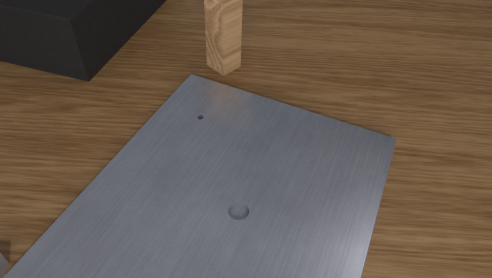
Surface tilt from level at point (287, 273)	0 degrees
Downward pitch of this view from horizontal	46 degrees
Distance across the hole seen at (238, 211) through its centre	13 mm
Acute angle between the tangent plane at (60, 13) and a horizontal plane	0 degrees
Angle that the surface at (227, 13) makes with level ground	90 degrees
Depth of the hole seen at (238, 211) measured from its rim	5 mm
